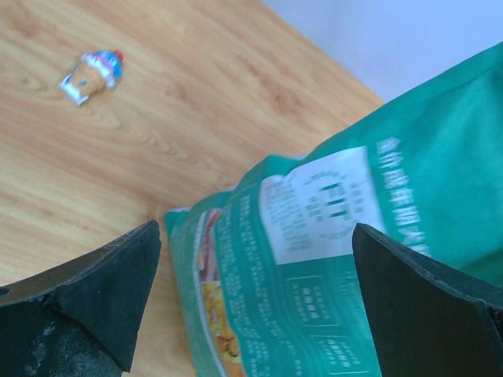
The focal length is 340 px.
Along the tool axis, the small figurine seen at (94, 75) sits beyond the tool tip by 10 inches.
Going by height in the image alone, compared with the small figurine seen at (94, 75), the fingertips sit lower.
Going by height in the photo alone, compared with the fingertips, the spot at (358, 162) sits higher.
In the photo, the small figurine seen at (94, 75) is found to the left of the gripper.
